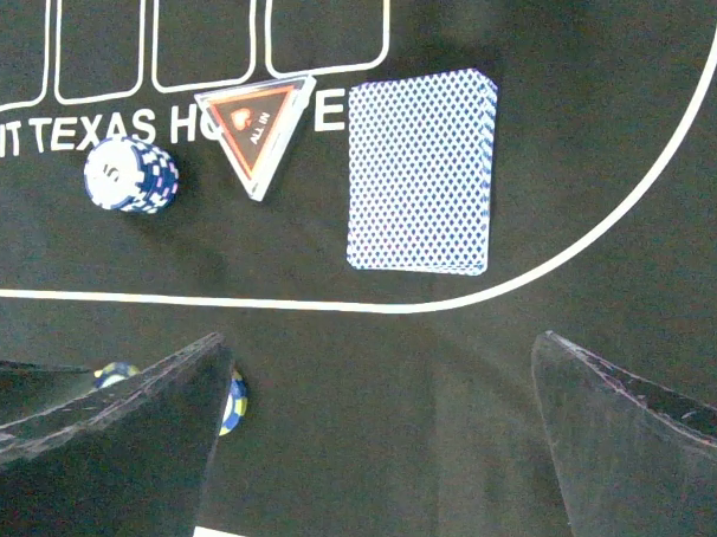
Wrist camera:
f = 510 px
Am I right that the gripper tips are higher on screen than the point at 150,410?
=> yes
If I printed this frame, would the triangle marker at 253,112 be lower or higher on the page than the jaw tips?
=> higher
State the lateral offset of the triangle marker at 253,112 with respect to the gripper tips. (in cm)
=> left by 6.8
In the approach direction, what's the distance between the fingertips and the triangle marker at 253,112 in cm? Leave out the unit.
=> 16.5
